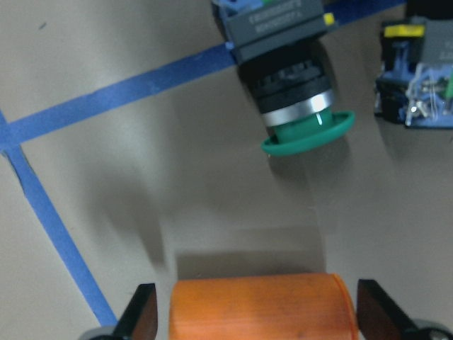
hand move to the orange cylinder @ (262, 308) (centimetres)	0.2 to the right / 0.0 down / 1.8 back
